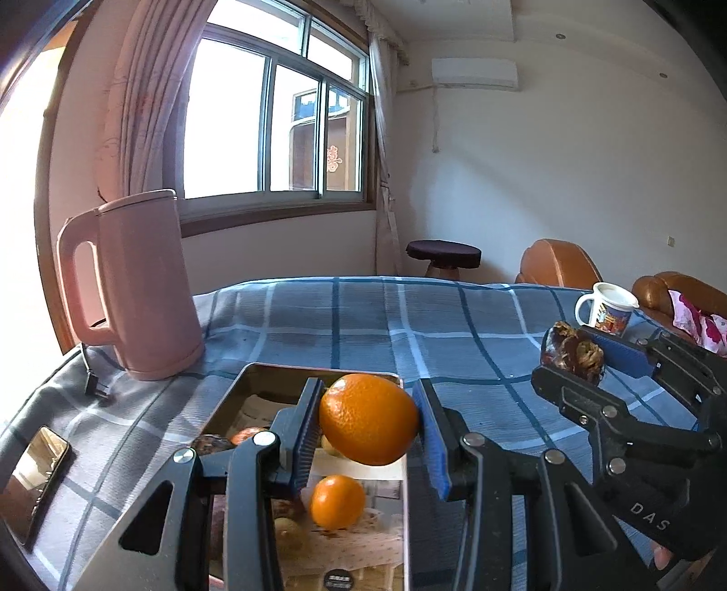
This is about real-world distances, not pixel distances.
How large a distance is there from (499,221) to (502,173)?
0.444 metres

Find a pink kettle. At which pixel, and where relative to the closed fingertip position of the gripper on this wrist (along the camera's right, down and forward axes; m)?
(132, 287), offset (-0.269, -0.065, 0.107)

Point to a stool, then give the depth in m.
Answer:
[443,255], 2.018 m

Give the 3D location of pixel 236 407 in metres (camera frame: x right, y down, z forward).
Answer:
(-0.118, 0.086, 0.226)

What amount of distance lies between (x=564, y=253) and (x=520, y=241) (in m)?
1.124

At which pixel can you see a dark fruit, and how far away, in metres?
(207, 443), 0.146 metres

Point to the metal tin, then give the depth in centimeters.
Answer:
[282, 371], 25.2 centimeters

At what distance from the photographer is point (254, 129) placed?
116.7 cm

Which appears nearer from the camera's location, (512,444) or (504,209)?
(512,444)

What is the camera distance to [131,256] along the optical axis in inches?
8.92

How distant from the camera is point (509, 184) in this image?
203.6 cm

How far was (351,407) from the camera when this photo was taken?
0.095 metres

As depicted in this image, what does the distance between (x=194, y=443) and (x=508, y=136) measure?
2.734m

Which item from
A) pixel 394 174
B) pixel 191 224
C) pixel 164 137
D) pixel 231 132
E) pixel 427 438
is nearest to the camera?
pixel 427 438

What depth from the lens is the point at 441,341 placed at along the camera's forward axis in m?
0.380

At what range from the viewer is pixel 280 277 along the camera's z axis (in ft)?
4.969

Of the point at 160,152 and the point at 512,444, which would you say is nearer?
the point at 512,444

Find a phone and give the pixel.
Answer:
(37, 473)

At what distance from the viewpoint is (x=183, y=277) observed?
0.306 metres

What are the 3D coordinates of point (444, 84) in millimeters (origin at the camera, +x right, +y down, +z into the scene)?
(731, -2123, 1870)

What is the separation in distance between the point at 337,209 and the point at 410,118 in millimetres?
1327

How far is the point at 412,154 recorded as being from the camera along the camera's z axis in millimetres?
2318
